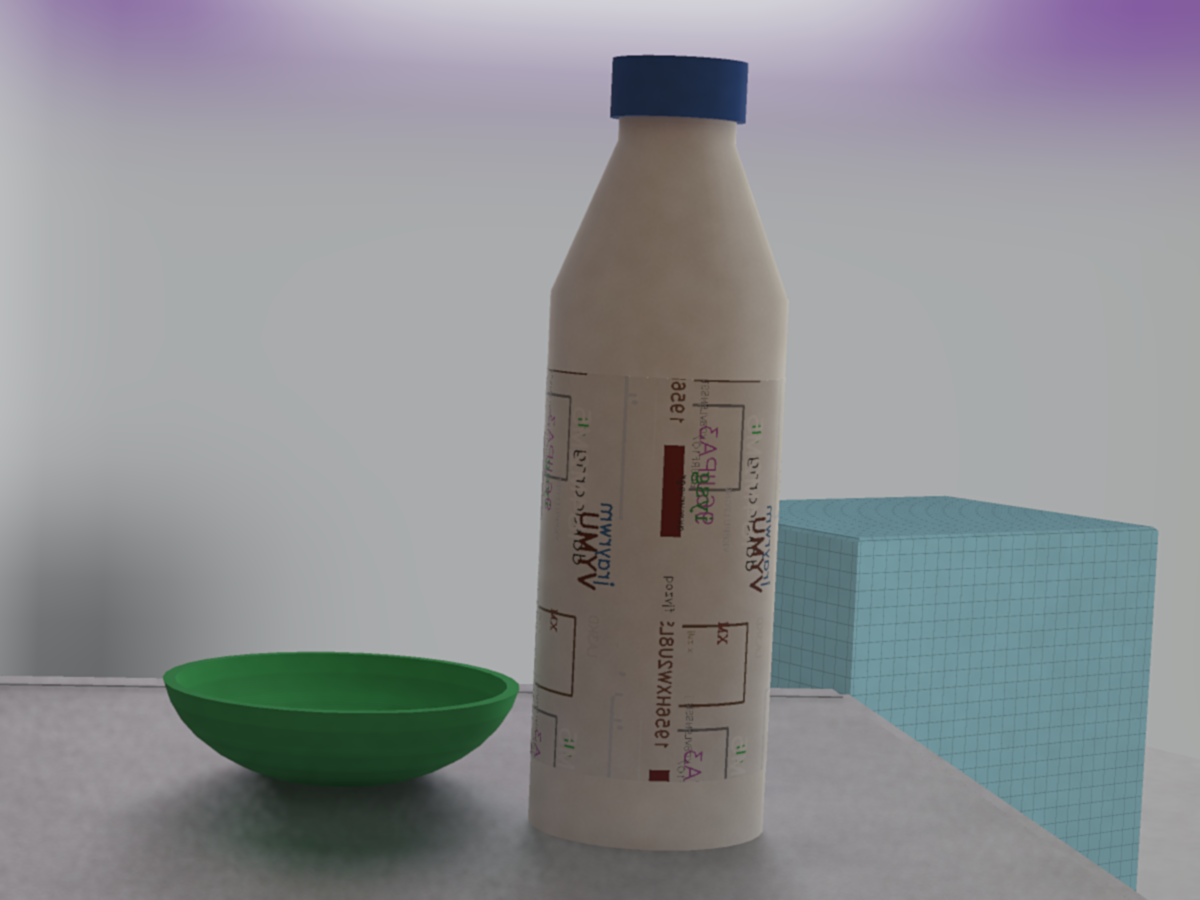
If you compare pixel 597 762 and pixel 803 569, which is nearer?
pixel 597 762

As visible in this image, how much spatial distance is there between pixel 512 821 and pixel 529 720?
12.3cm

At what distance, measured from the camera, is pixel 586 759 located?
0.544m

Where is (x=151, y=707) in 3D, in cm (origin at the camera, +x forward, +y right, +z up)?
(68.1, -12.1, -6.9)

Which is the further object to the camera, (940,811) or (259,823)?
(940,811)

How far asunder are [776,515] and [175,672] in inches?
6.12

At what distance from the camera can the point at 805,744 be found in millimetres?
670

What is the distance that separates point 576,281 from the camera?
0.544 m

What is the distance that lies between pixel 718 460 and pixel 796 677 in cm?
190.6

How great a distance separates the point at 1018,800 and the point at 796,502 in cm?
39.7

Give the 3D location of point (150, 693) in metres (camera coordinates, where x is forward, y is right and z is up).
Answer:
(0.701, -0.125, -0.068)

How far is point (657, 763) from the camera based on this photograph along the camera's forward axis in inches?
21.28

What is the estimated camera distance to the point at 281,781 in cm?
59.5

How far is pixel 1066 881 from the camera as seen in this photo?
53.1cm

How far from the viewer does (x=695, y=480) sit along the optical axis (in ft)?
1.761

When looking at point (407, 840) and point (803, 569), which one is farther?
point (803, 569)

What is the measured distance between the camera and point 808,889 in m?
0.514

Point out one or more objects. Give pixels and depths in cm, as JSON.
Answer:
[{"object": "bottle", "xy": [661, 482], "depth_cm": 53.6}]
